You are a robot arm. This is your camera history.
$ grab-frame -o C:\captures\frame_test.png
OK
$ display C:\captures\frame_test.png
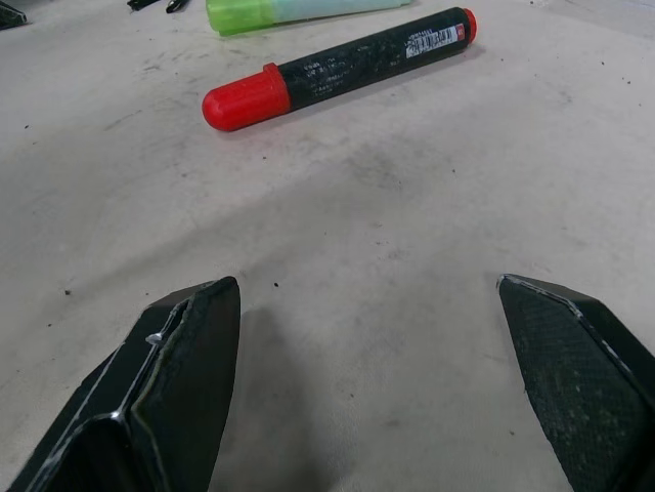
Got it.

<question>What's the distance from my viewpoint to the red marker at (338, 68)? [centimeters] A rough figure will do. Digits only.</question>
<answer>17</answer>
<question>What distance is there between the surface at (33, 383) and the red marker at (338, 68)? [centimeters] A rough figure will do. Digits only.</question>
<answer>15</answer>
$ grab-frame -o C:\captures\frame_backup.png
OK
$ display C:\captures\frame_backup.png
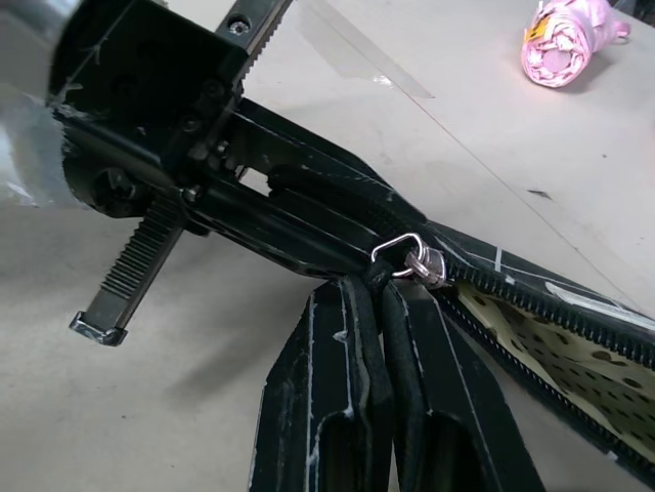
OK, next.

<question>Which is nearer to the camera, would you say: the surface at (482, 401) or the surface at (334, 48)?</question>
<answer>surface at (482, 401)</answer>
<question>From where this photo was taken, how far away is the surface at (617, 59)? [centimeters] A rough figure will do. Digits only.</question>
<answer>38</answer>
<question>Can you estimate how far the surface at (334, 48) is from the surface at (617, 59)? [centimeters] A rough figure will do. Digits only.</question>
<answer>28</answer>
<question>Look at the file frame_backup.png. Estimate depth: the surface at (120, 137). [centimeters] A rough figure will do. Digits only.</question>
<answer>9</answer>
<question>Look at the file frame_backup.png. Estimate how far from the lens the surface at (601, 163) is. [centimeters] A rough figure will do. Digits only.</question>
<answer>28</answer>
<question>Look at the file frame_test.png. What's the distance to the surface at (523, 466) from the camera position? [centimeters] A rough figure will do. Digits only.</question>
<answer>8</answer>
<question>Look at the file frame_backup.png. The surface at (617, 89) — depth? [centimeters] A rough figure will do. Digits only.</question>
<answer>35</answer>
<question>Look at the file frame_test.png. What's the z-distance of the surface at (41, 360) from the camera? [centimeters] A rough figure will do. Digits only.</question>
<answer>10</answer>
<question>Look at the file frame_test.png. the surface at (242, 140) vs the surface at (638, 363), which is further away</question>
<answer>surface at (242, 140)</answer>
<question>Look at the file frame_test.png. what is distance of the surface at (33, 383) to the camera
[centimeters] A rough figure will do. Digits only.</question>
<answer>10</answer>
